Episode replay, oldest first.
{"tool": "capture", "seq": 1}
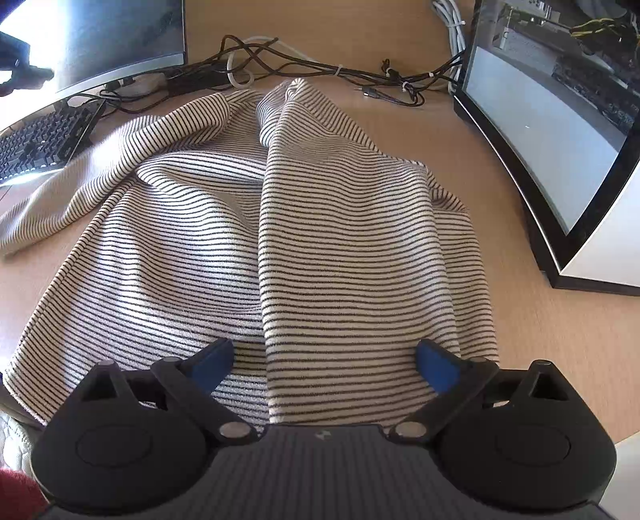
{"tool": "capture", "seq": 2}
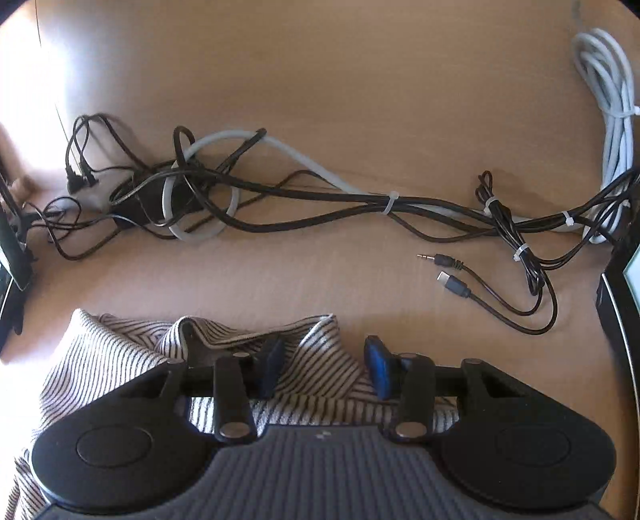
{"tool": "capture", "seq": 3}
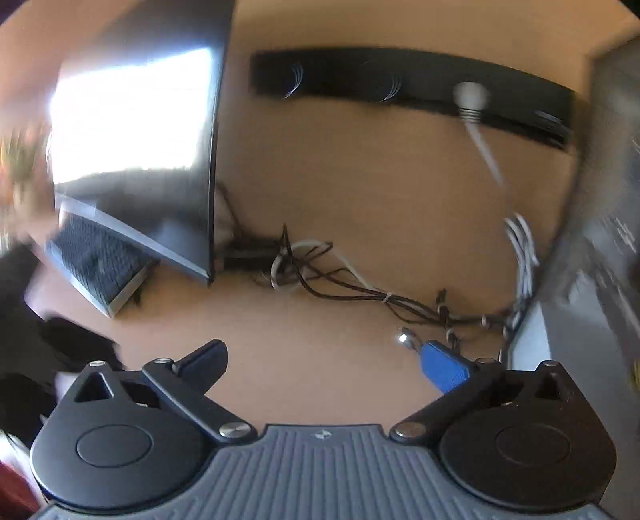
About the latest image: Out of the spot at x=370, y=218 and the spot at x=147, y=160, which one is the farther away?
spot at x=370, y=218
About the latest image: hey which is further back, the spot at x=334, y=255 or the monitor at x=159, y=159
spot at x=334, y=255
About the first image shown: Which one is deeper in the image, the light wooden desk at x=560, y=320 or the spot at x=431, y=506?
light wooden desk at x=560, y=320
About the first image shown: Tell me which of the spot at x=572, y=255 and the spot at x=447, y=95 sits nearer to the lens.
spot at x=572, y=255
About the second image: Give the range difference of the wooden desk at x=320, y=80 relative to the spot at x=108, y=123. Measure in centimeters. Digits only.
-8.2
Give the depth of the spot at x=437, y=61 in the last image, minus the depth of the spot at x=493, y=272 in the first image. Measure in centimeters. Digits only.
9.2
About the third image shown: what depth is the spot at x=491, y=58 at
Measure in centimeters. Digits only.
26.2
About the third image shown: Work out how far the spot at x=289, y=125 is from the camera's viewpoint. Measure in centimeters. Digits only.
44.7
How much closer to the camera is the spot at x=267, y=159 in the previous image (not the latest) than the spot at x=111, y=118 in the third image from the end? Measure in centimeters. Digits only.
8.8
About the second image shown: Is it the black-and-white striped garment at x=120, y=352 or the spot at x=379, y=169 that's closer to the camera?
black-and-white striped garment at x=120, y=352
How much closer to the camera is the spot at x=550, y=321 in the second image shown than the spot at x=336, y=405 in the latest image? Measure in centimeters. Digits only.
14.8
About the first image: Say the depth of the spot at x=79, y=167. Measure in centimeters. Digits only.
27.0
